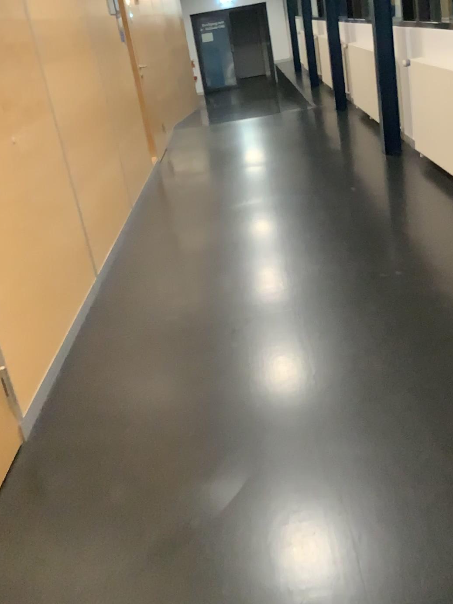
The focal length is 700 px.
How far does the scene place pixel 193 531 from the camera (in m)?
2.12

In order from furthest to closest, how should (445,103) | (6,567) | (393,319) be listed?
1. (445,103)
2. (393,319)
3. (6,567)

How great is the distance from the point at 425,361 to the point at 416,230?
1.61 m

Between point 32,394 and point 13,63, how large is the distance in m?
1.59

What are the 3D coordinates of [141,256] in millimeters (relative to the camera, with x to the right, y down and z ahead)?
(-569, -301, 4702)

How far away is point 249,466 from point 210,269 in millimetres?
2023

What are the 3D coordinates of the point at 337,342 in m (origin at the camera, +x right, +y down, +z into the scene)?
(0.49, 0.18, 3.07)

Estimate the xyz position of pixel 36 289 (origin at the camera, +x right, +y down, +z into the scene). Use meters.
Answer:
(-0.85, -0.06, 3.18)

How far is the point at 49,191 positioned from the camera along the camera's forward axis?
3.57m

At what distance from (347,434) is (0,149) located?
6.06 feet

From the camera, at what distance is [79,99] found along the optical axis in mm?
4660

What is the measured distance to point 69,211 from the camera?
13.0 feet

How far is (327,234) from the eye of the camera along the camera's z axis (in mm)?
4455

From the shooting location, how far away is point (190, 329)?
3.50 metres

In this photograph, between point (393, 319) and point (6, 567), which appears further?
point (393, 319)

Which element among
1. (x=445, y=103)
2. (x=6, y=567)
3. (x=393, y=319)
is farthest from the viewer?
(x=445, y=103)

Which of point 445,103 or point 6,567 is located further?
point 445,103

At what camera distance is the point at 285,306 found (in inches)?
139

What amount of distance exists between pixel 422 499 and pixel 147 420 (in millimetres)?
1132

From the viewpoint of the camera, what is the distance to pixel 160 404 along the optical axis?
2857 millimetres

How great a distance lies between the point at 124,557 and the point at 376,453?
2.81 feet

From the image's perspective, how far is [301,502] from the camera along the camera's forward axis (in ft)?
7.05
